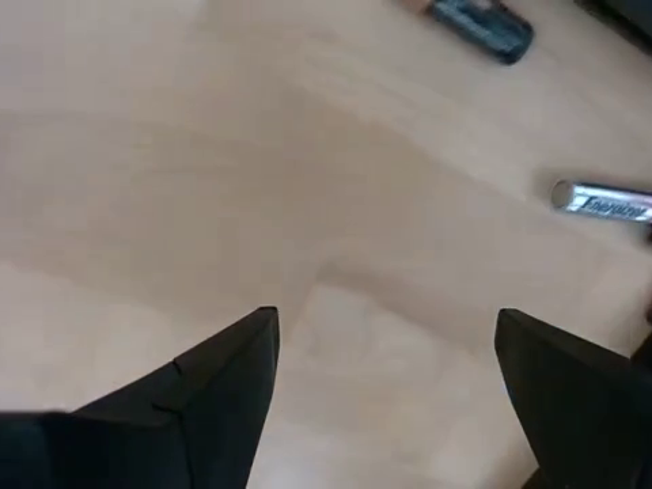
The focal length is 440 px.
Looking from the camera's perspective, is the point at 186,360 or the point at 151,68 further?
the point at 151,68

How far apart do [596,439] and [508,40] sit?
0.112m

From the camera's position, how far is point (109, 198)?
0.476ft

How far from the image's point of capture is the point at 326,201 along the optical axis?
0.151m

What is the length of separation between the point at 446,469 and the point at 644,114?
17.5cm

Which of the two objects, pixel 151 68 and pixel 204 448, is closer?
pixel 204 448

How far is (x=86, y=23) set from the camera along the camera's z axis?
0.410 feet

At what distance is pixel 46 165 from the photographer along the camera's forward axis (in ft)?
0.458

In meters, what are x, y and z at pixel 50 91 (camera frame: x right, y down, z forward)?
(-0.079, -0.044, 0.131)

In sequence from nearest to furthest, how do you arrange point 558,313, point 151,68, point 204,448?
1. point 204,448
2. point 151,68
3. point 558,313

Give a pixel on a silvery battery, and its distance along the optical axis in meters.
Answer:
(618,205), 0.150 meters

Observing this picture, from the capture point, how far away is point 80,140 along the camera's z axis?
0.137m

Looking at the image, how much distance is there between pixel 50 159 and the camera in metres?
0.139

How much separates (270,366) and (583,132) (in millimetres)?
130

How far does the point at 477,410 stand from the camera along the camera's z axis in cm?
19.6

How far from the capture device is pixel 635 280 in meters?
0.174

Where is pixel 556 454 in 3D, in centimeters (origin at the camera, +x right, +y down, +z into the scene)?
(4.3, 3.9, 8.0)

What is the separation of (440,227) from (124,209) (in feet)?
0.353
